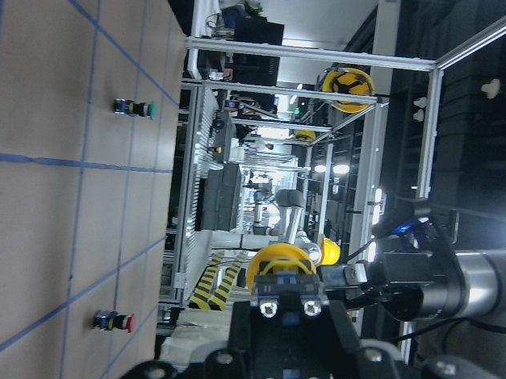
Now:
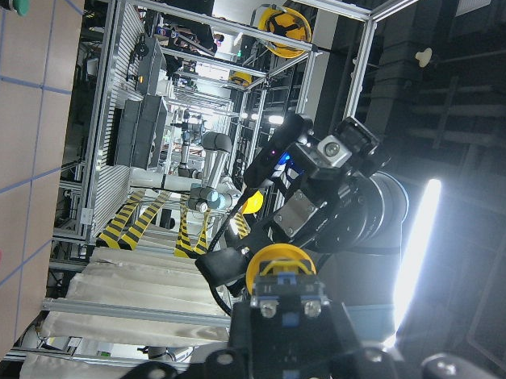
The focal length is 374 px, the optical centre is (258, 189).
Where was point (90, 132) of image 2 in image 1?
[180, 202]
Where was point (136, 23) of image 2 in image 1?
[213, 102]
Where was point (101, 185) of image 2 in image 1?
[190, 249]
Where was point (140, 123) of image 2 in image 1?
[221, 190]
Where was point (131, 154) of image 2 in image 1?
[215, 218]
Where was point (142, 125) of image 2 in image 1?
[223, 191]
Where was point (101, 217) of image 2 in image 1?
[190, 280]
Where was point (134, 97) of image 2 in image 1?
[214, 166]
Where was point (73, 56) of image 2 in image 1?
[173, 141]
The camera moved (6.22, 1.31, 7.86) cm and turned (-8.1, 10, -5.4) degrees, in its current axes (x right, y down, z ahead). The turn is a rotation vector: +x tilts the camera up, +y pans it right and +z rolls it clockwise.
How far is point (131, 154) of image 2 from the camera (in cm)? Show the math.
Same point in image 1: (215, 218)
Lens distortion: small
Corrected for the turn = (215, 218) rotated by (8.1, -10, 5.4) degrees = (147, 158)
Parallax in x = 147 − 131 = 16 px
Pixels from centre = 147 − 258 = -111 px
Depth = (focal length × move right − pixels from centre × move ahead) / parallax = (374 × 6.22 − (-111) × 7.86) / 16 = (2326.28 − (-872.46)) / 16 = 3198.74 / 16 = 199.9 cm
